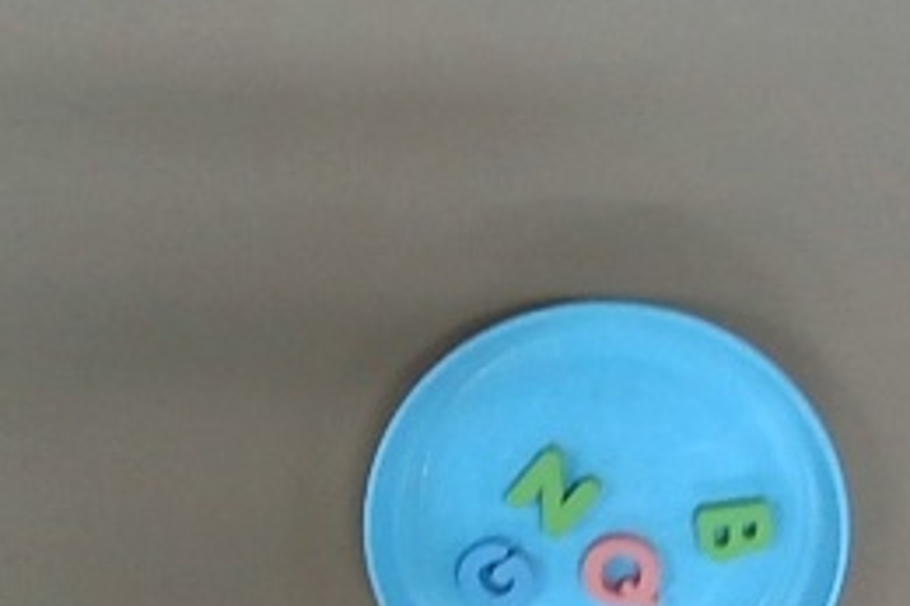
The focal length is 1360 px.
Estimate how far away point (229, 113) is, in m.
0.542
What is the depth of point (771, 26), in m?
0.528
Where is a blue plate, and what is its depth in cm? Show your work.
Position in the image: (607, 527)
Edges: (365, 527), (848, 527)
Apparent size = 848 − 365 = 483 px
Actual size ≈ 19.7 cm
Depth = focal length × actual size ÷ apparent size = 1360 × 19.7 ÷ 483 = 55.5 cm
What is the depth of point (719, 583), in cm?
57.3
